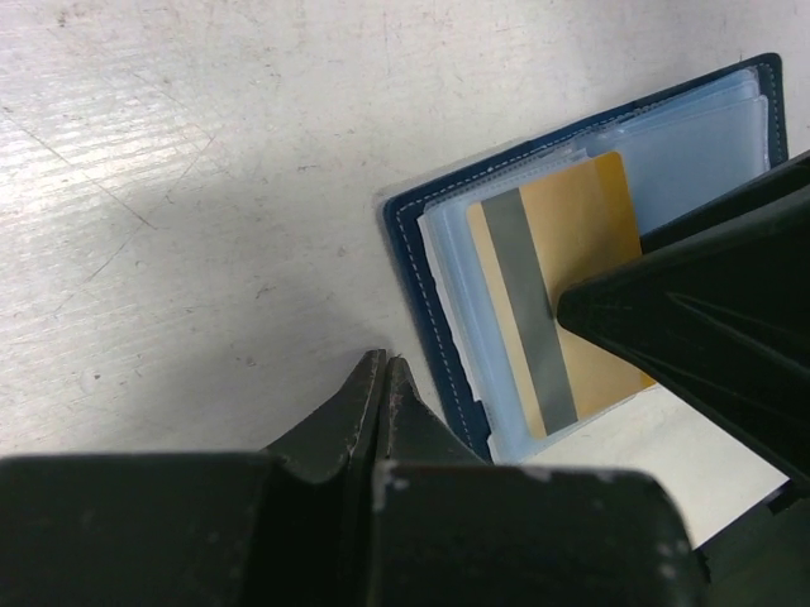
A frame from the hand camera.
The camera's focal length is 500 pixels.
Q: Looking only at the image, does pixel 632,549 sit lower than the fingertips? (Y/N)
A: Y
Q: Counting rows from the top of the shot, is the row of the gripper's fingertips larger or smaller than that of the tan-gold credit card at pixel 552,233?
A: larger
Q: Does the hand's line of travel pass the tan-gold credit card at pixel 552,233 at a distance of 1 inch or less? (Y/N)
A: N
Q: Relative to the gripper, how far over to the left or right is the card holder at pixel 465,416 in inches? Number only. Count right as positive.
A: +1.0
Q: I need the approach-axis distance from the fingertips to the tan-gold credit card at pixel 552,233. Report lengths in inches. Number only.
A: 1.3
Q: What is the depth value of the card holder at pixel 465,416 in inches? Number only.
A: 6.3
